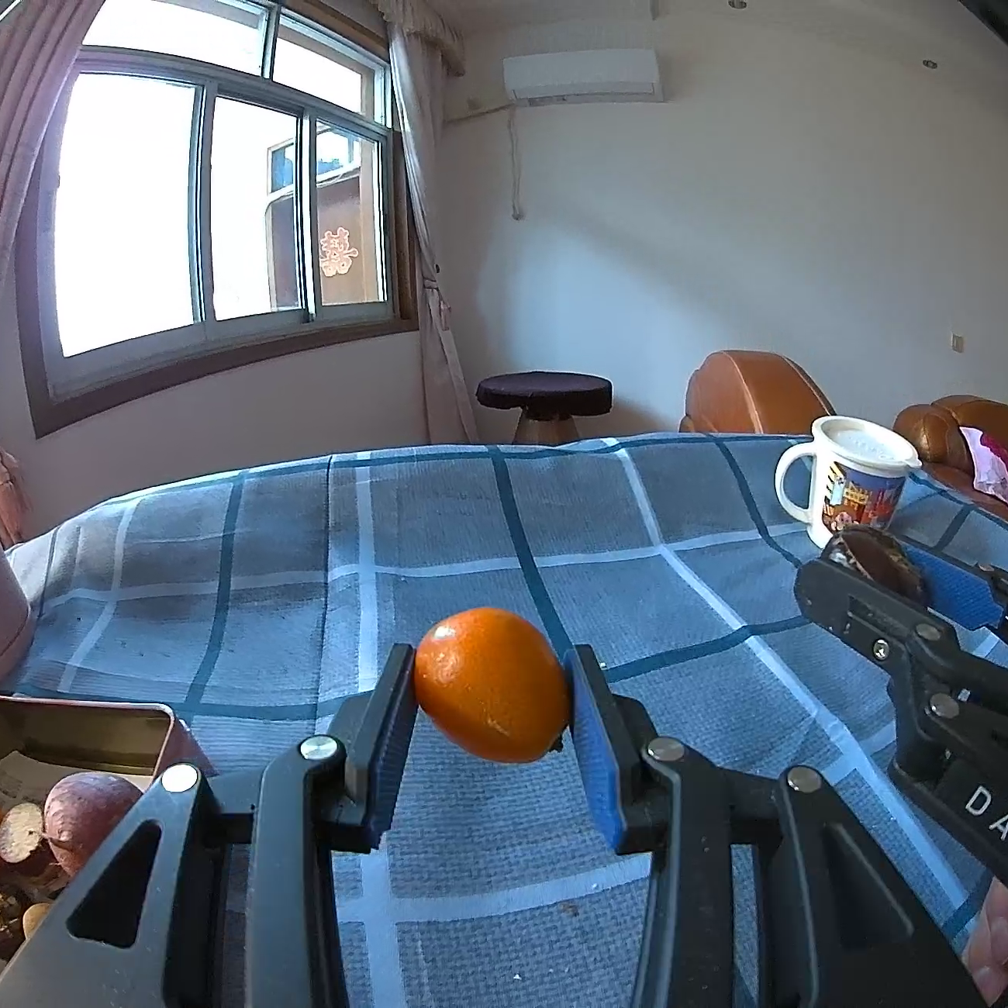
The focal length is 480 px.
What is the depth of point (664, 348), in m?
2.201
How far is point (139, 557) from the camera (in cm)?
29.4
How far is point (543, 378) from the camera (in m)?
2.224
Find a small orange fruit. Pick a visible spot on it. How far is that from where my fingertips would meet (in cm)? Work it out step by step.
Where the fingertips would meet: pixel (485, 658), depth ≈ 13.1 cm
Small orange fruit: pixel (488, 677), depth ≈ 10.1 cm
Ahead = object depth − fingertip depth = 10.1 − 13.1 = -3.0 cm
Right of the fingertips ≈ 0.1 cm
Down from the fingertips ≈ -0.4 cm
Straight-line distance = √(ahead² + right² + down²) = √((-3.0)² + 0.1² + (-0.4)²) = 3.0 cm
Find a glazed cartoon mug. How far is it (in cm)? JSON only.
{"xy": [863, 464], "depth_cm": 26.7}
